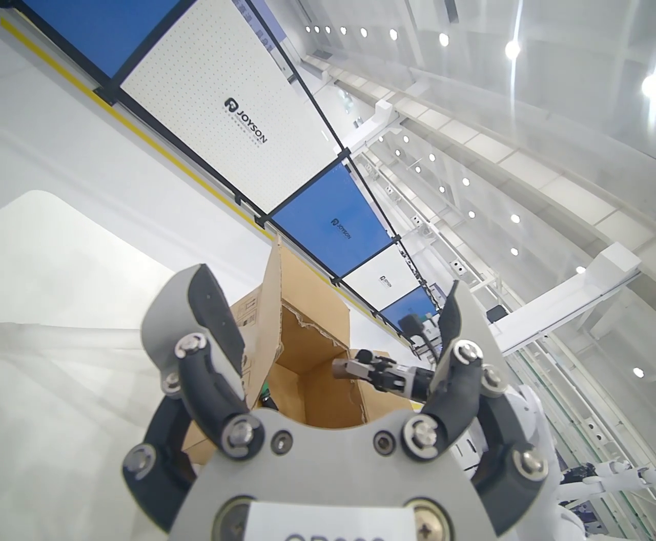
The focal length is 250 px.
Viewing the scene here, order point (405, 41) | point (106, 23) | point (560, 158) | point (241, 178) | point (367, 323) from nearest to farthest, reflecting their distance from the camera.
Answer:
point (106, 23) → point (241, 178) → point (367, 323) → point (560, 158) → point (405, 41)

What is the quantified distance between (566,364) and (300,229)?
730.0 cm

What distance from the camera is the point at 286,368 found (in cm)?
63.1

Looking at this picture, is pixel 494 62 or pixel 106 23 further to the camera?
pixel 494 62

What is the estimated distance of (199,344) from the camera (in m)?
0.08

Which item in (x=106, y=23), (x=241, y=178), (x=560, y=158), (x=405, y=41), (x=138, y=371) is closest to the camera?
(x=138, y=371)

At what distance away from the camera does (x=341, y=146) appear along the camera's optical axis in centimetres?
226.0

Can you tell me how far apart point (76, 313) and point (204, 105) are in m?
2.03

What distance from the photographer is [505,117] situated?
4.88 meters

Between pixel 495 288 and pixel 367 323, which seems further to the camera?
pixel 495 288

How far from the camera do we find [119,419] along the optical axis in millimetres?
293

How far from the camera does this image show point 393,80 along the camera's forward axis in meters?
6.54

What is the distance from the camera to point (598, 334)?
5.29 m

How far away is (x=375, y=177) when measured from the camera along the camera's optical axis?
7104 mm

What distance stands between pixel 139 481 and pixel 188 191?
213.1cm

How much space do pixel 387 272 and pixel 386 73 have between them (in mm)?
6274

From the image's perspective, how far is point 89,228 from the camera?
1.305 feet

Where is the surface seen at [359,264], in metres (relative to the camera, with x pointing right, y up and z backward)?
(0.380, 0.094, -3.440)

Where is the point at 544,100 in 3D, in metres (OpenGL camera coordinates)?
(3.766, 3.035, -3.993)

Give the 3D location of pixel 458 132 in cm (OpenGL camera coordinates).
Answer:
(311.4, 342.7, -592.7)

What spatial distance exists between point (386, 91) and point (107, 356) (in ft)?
28.91

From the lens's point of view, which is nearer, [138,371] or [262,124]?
[138,371]

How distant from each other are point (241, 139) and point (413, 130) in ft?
22.00
